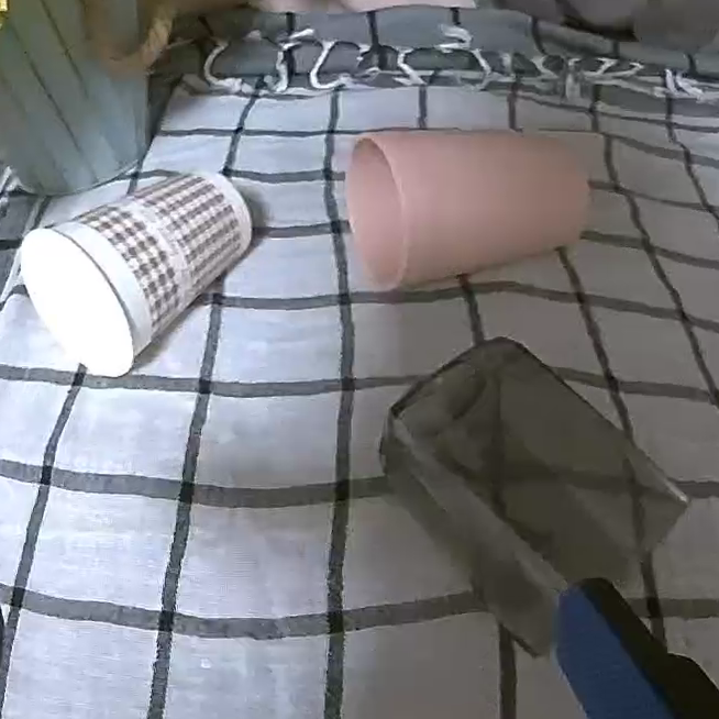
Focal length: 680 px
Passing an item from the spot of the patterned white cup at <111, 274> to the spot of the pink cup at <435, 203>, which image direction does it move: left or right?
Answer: right
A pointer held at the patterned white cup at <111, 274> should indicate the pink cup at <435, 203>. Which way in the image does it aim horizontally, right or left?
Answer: right
